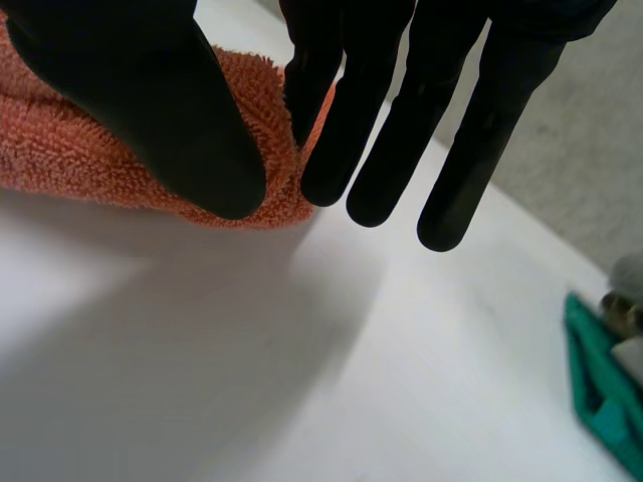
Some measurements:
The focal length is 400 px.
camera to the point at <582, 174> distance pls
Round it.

I'd say 58 centimetres.

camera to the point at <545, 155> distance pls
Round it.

I'd say 59 centimetres.

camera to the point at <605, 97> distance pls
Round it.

I'd say 54 centimetres.

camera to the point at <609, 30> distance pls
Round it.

I'd say 51 centimetres.

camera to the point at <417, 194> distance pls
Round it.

I'd say 40 centimetres.

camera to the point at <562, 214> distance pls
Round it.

I'd say 61 centimetres.

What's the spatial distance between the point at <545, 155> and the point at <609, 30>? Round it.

They're about 17 centimetres apart.

